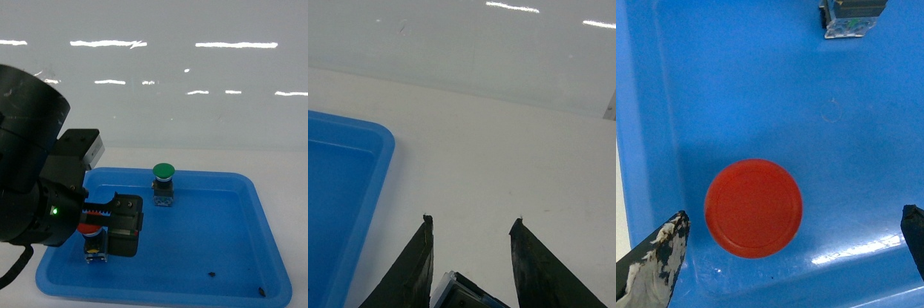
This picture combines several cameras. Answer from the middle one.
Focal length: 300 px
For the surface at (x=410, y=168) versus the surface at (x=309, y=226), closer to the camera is the surface at (x=309, y=226).
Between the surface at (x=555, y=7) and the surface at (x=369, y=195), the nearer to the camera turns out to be the surface at (x=369, y=195).
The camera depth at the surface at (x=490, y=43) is 47.6 cm.
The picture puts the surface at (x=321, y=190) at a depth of 31.6 cm.
